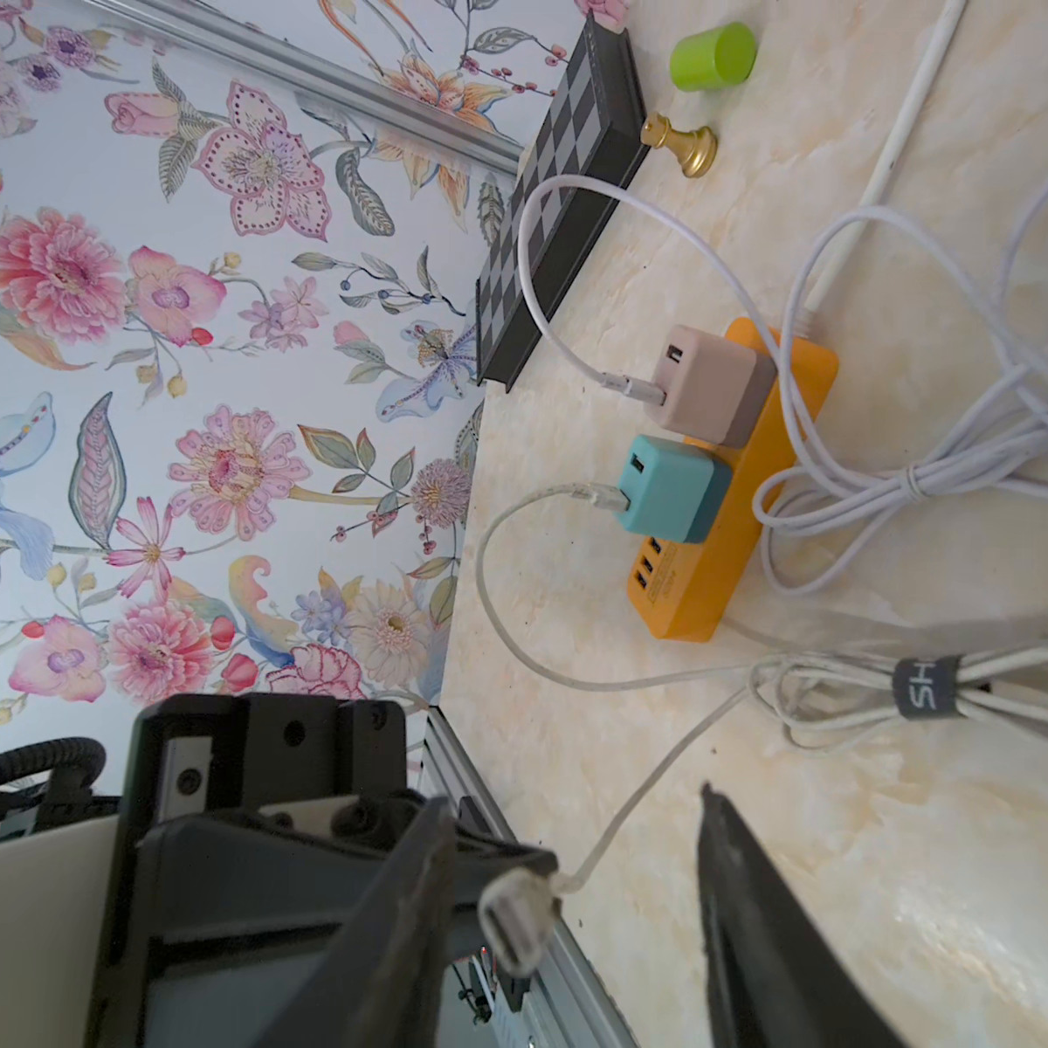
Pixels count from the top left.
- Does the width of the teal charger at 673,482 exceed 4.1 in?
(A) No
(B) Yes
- (A) No
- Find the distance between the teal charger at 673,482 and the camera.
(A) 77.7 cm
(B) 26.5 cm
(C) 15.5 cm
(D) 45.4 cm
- (B) 26.5 cm
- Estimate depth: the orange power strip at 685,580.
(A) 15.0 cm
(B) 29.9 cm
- (B) 29.9 cm
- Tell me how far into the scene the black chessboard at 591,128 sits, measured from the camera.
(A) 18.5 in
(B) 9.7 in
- (A) 18.5 in
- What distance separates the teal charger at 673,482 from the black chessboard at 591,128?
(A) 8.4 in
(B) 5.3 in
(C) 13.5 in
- (C) 13.5 in
